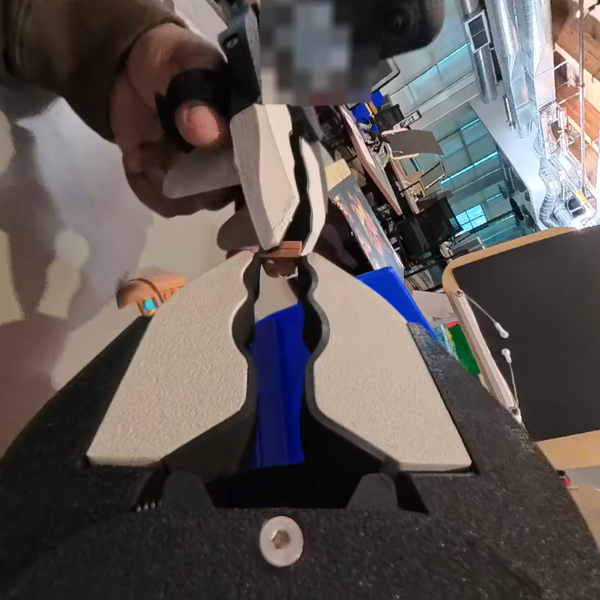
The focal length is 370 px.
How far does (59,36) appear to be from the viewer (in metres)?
0.200

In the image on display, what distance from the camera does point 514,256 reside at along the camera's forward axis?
64.1 centimetres

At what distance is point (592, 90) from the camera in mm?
4795

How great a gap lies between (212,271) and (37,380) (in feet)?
0.463

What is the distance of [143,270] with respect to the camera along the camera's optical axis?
0.911 ft

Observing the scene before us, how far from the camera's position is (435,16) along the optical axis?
0.181 meters

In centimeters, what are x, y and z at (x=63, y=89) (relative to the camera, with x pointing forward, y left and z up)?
(21.8, 14.9, 13.3)

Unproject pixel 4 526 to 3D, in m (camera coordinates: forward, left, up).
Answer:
(0.053, 0.043, -0.032)

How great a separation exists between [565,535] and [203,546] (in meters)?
0.053

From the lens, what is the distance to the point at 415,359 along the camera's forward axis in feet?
0.285

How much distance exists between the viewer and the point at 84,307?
22.4cm

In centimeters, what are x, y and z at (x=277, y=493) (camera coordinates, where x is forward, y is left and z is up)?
(24.9, 1.7, -12.4)

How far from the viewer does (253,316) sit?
0.345ft

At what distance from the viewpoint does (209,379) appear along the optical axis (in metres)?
0.078
